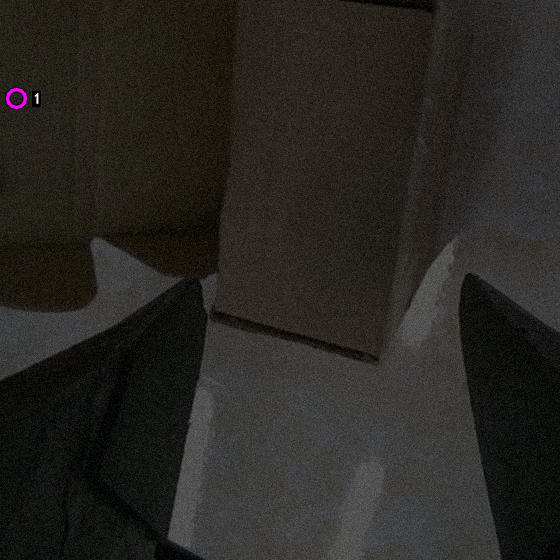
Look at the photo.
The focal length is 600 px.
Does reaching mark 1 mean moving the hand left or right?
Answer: left
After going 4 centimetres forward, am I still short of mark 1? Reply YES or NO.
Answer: YES
